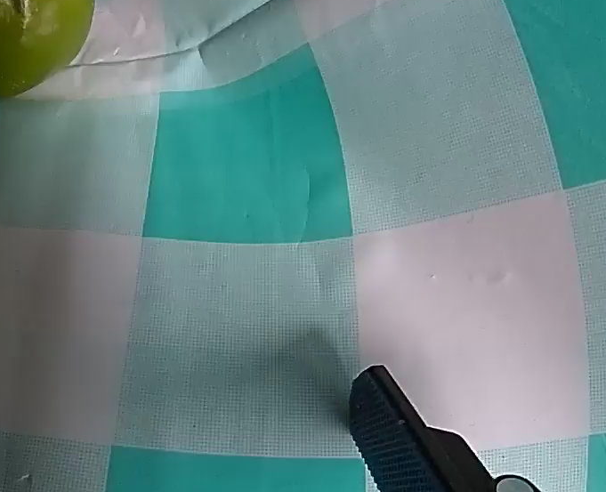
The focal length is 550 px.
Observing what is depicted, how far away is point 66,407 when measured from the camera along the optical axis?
11.2cm

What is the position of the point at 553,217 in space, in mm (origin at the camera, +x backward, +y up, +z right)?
(-115, 6, 58)

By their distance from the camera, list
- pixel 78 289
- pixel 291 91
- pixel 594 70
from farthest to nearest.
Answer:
pixel 291 91
pixel 78 289
pixel 594 70

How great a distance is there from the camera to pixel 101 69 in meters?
0.175

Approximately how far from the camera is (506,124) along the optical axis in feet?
0.391

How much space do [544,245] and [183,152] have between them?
10.5 cm

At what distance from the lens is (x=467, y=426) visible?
0.121 m

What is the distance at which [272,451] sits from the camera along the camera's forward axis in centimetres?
11.7

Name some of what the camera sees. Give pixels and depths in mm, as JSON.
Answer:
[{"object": "glossy teal-and-white checked cloth", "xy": [506, 197], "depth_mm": 122}]

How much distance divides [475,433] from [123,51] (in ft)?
0.541

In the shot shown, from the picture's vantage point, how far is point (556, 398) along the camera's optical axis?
0.378ft

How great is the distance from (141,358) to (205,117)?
8.0 cm

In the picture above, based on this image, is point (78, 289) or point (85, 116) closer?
point (78, 289)

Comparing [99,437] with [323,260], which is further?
[323,260]

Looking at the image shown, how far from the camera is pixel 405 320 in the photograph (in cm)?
13.5

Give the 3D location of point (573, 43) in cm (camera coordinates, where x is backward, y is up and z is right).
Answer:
(-10.4, 4.2, 6.3)

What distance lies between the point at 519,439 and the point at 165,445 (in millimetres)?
82

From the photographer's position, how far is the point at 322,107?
0.151 meters
